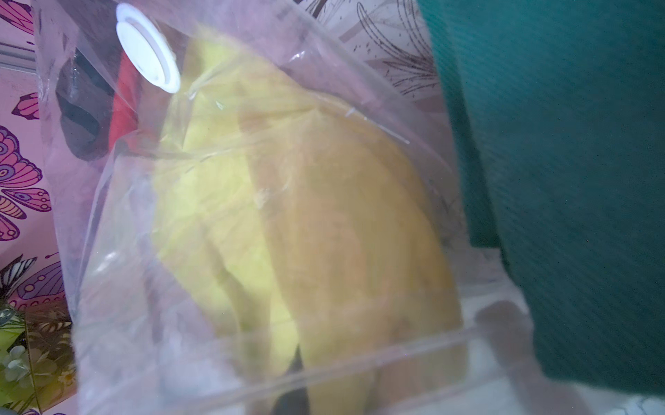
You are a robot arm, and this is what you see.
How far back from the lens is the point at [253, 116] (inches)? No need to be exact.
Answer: approximately 5 inches
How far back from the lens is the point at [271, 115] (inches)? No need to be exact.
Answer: approximately 5 inches
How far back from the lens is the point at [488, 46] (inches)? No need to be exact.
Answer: approximately 3 inches
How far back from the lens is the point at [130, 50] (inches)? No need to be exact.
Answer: approximately 6 inches
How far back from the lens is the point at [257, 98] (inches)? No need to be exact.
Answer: approximately 5 inches
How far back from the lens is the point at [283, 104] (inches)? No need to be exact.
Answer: approximately 5 inches
